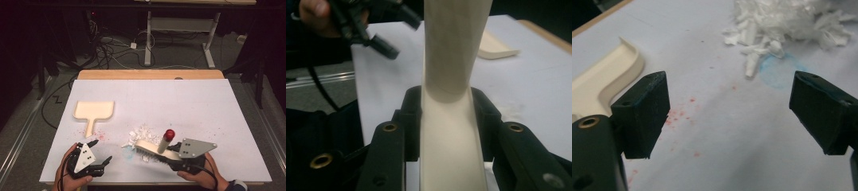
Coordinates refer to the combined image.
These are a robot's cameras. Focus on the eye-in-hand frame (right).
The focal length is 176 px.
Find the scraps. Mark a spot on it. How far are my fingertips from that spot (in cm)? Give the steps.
Where the fingertips would meet: pixel (728, 86), depth ≈ 10.8 cm
Scraps: pixel (787, 21), depth ≈ 22.5 cm
Ahead = object depth − fingertip depth = 22.5 − 10.8 = 11.7 cm
Right of the fingertips ≈ 8.1 cm
Down from the fingertips ≈ -8.9 cm
Distance = √(ahead² + right² + down²) = √(11.7² + 8.1² + (-8.9)²) = 16.8 cm
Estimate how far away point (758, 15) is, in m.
0.248
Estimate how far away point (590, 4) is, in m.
1.336
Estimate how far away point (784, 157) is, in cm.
13.4
